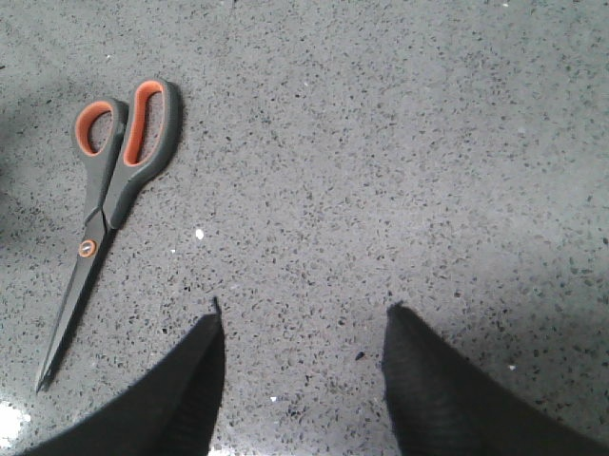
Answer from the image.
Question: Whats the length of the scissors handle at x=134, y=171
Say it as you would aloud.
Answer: Nine centimetres

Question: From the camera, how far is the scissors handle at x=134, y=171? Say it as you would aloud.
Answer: Twenty-nine centimetres

